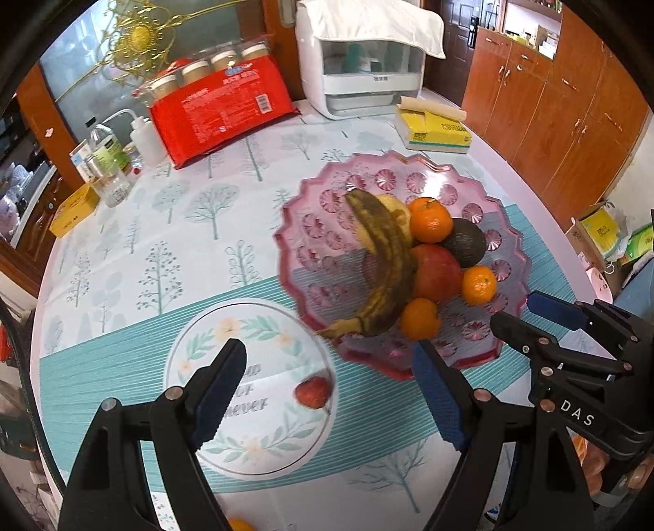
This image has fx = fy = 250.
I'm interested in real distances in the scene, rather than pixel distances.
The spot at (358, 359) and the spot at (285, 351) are 99 millimetres apart.
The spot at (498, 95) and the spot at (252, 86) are 1885 millimetres apart.
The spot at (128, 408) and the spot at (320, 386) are 170 millimetres apart.
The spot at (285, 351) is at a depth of 251 millimetres.
